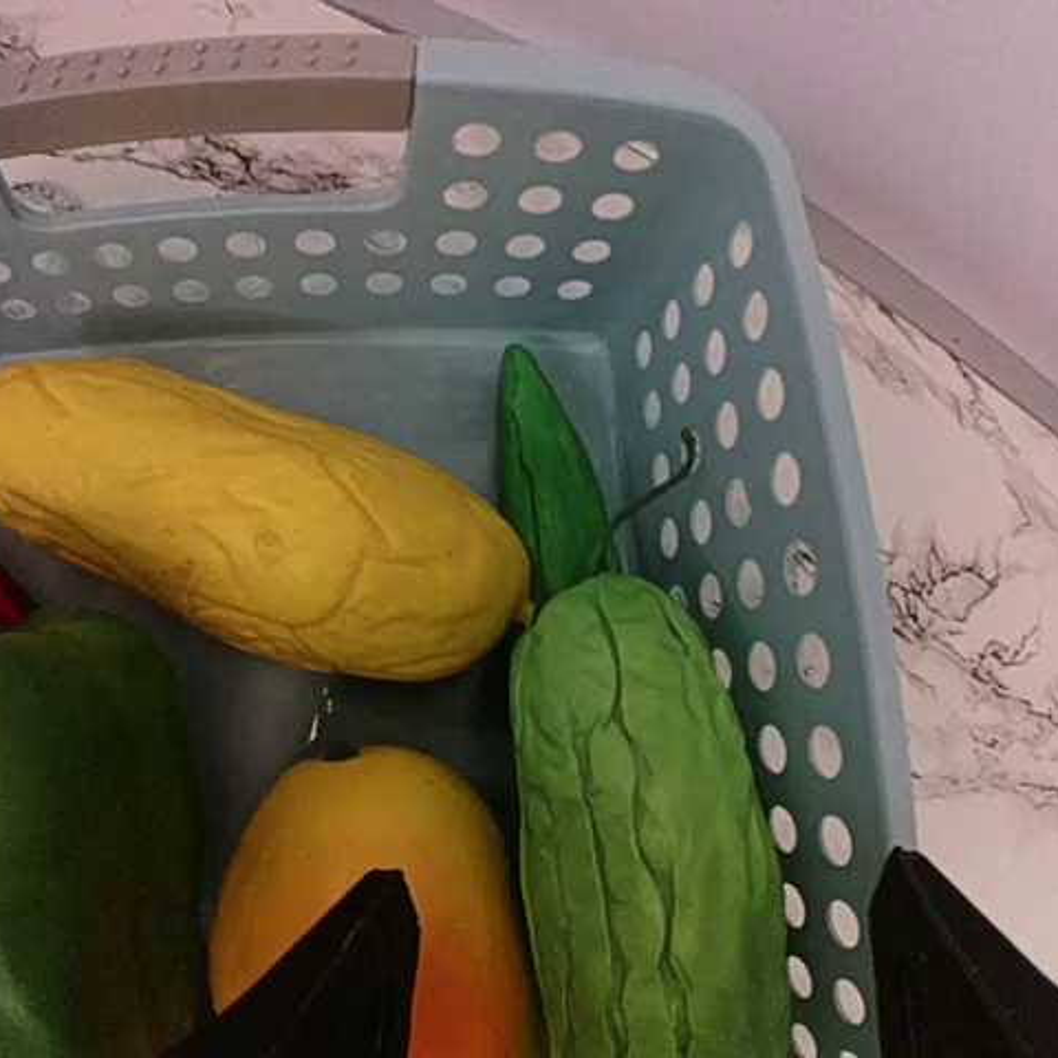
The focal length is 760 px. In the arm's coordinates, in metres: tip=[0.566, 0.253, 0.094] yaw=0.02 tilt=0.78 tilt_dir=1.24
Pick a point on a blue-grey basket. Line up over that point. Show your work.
Blue-grey basket: at (823, 554)
Spot straight below the gripper: (613, 882)
Error right in the picture ≈ 0.029 m
Error up in the picture ≈ 0.049 m
Picture right, in the arm's axes = (cos(yaw), sin(yaw)) = (cos(0.02), sin(0.02)) = (1.000, 0.020)
Picture up, in the arm's axes = (-sin(yaw), cos(yaw)) = (-0.020, 1.000)
Move = error right * picture right + error up * picture up = 0.029 * (1.000, 0.020) + 0.049 * (-0.020, 1.000) = (0.028, 0.050) m
Goal = tip + move = (0.566, 0.253) + (0.028, 0.050) = (0.594, 0.303) m
Length of the move = sqrt(0.028^2 + 0.050^2) = 0.057 m
Lined up before moving (within 0.02 m)? 0.057 >= 0.02, so no
